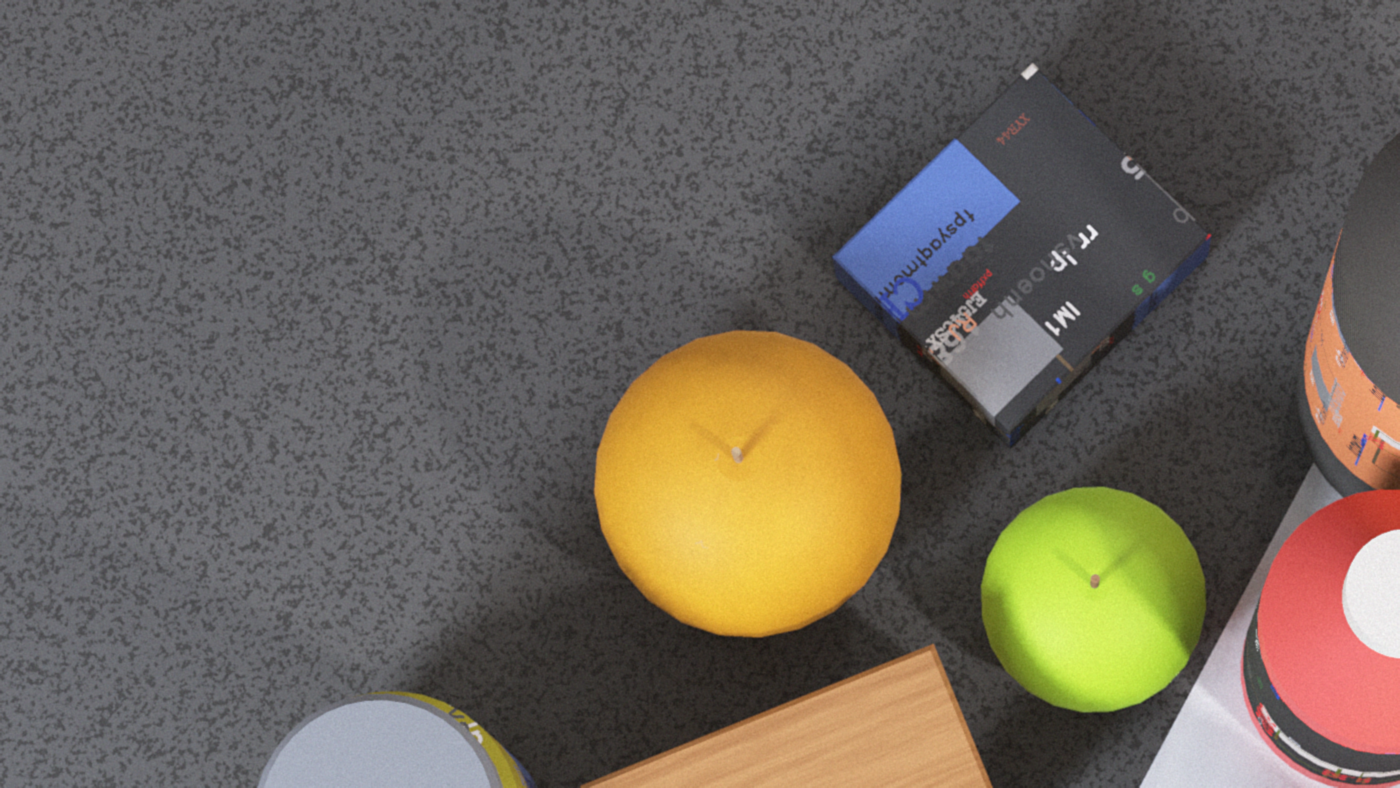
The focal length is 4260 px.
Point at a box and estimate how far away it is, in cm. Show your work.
Location: (1021, 255)
Edges: (917, 357), (1126, 153)
Span in pixels = √((1126 - 917)² + (357 - 153)²) = 292 px
Real span ≈ 8.2 cm
Depth = focal length · real span / span in pixels = 4260 · 8.2 / 292 = 119.6 cm
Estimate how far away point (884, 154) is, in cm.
122.9
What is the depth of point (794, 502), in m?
1.136
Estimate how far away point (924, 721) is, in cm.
112.8
